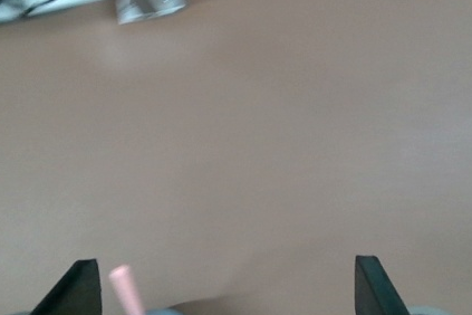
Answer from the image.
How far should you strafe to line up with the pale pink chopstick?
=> 0.096 metres left
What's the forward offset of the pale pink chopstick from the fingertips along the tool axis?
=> 0.173 metres
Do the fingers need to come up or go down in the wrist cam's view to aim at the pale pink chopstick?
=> down
